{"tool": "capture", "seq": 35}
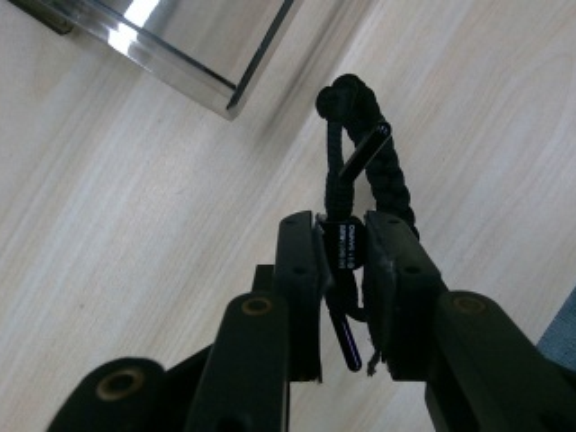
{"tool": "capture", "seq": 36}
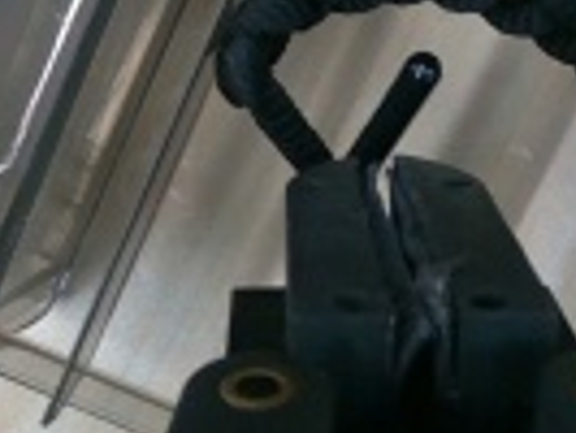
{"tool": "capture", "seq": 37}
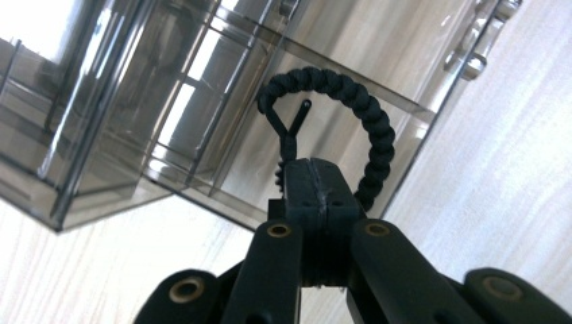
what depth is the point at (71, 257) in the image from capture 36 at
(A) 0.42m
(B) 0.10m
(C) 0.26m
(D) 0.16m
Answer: (D) 0.16m
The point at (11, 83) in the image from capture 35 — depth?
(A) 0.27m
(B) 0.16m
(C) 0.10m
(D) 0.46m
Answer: (B) 0.16m
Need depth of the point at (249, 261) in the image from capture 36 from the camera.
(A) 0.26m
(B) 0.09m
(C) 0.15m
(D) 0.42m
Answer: (C) 0.15m
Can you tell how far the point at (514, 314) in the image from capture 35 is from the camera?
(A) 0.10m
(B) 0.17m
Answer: (B) 0.17m
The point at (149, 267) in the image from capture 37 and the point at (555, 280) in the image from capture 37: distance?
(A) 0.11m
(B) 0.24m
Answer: (B) 0.24m
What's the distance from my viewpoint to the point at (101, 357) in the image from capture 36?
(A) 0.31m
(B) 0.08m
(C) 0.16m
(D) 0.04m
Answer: (C) 0.16m
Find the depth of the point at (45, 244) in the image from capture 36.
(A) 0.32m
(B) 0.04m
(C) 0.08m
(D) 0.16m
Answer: (D) 0.16m
